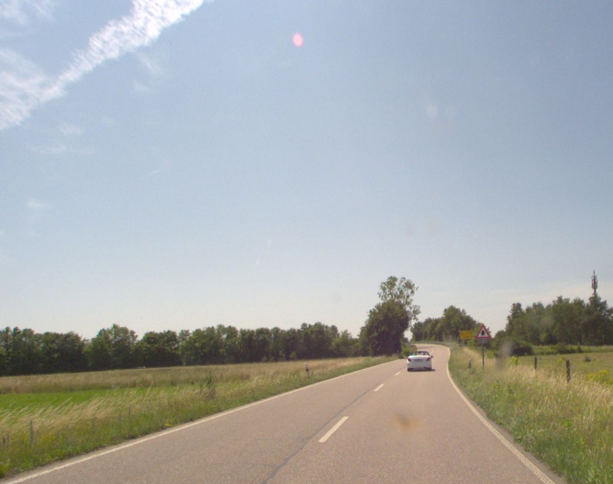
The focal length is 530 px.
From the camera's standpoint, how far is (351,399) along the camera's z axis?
16827mm

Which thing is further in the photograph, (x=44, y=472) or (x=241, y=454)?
(x=241, y=454)

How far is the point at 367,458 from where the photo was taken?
7309 millimetres

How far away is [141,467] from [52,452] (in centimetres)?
188

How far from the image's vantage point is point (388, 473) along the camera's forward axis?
629cm

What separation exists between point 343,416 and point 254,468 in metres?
5.72

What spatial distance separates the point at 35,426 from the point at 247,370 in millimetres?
43689

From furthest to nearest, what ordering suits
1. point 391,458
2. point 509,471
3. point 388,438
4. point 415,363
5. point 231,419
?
point 415,363
point 231,419
point 388,438
point 391,458
point 509,471

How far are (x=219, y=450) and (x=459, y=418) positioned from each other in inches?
223

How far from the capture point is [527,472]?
235 inches

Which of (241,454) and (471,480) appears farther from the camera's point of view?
(241,454)

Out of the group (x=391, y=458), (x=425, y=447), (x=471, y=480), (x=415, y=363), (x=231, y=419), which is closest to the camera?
(x=471, y=480)

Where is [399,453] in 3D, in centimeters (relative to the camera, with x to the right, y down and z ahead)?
(140, 311, 753)

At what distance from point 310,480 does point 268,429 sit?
15.3ft

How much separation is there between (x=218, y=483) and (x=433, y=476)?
2.60 meters

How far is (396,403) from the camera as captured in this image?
1507 centimetres

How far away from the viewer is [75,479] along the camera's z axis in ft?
22.5

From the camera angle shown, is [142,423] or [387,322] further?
[387,322]

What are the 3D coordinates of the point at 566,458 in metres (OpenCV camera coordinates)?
(3.13, 2.53, 5.71)

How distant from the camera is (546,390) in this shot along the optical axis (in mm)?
13740

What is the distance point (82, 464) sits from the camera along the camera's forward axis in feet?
25.7

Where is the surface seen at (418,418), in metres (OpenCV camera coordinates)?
(2.60, 3.97, 11.68)

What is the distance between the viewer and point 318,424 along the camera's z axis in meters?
11.1
